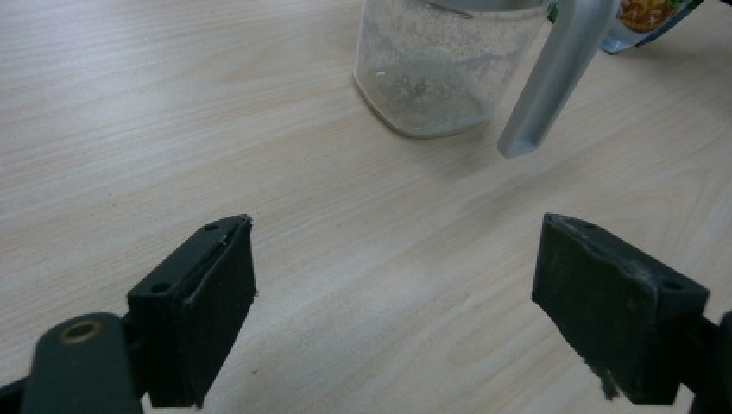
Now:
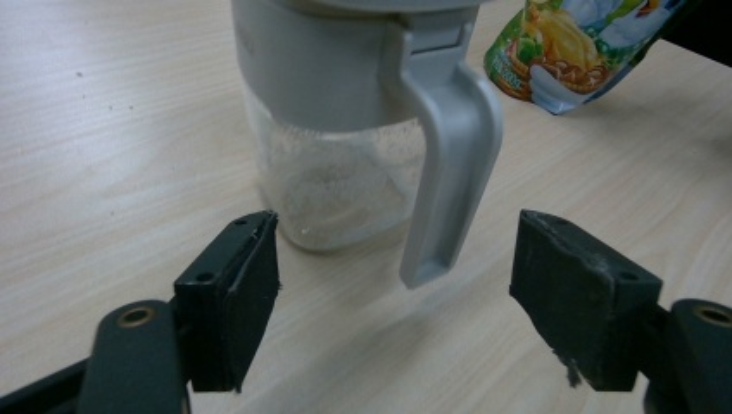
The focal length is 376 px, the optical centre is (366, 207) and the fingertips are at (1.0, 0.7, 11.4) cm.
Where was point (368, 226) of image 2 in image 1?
[454, 122]
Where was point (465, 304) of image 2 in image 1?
[538, 188]
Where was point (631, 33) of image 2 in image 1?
out of view
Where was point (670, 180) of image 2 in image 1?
[714, 115]
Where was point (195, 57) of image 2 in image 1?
out of view
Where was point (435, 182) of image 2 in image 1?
[563, 43]
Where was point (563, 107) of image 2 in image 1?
[618, 47]
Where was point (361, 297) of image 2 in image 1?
[453, 174]
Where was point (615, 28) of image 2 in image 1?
out of view
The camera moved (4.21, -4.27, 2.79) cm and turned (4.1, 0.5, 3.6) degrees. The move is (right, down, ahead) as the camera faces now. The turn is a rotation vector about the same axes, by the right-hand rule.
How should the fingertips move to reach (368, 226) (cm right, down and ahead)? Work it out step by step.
In image 1: (454, 122)
Lens distortion: small
Corrected for the turn = (454, 122) rotated by (-4.1, -0.5, -3.6) degrees = (445, 145)
Disparity in y = 145 - 226 = -81 px
Pixels from centre = 145 - 207 = -62 px
Depth = (focal length * move down - pixels from centre * move ahead) / disparity = (376 * (-4.27) - (-62) * 2.79) / (-81) = (-1605.52 - (-172.98)) / (-81) = -1432.54 / (-81) = 17.7 cm
Right of the camera = (x - centre x) * depth / focal length = (368 - 366) * 17.7 / 376 = 0.1 cm
Down from the camera = (y - centre y) * depth / focal length = (226 - 207) * 17.7 / 376 = 0.9 cm
Offset = (right, down, depth) - fingertips = (0.1, 0.9, 17.7) - (1.0, 0.7, 11.4) = (-0.9, 0.2, 6.3) cm
Would closing now pinch that exact spot? no
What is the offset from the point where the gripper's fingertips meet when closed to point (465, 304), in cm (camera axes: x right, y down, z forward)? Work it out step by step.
In image 1: (538, 188)
Lens distortion: small
Corrected for the turn = (538, 188) rotated by (-4.1, -0.5, -3.6) degrees = (533, 204)
Disparity in y = 204 - 304 = -100 px
Pixels from centre = 204 - 207 = -3 px
Depth = (focal length * move down - pixels from centre * move ahead) / disparity = (376 * (-4.27) - (-3) * 2.79) / (-100) = (-1605.52 - (-8.37)) / (-100) = -1597.15 / (-100) = 16.0 cm
Right of the camera = (x - centre x) * depth / focal length = (465 - 366) * 16.0 / 376 = 4.2 cm
Down from the camera = (y - centre y) * depth / focal length = (304 - 207) * 16.0 / 376 = 4.1 cm
Offset = (right, down, depth) - fingertips = (4.2, 4.1, 16.0) - (1.0, 0.7, 11.4) = (3.2, 3.4, 4.6) cm
Would closing now pinch that exact spot? no
